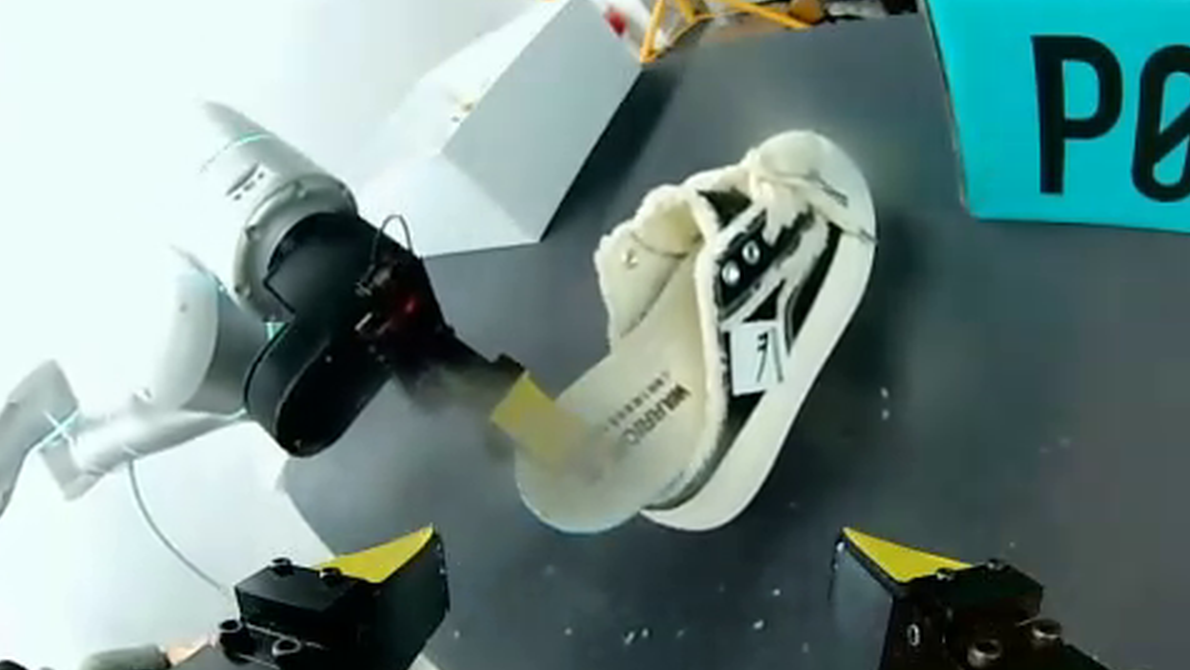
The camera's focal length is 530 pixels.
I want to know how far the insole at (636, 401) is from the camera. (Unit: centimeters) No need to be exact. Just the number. 24
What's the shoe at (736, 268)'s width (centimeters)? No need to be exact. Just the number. 12
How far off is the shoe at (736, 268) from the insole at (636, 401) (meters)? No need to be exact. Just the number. 0.08
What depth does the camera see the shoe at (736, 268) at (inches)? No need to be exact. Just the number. 9
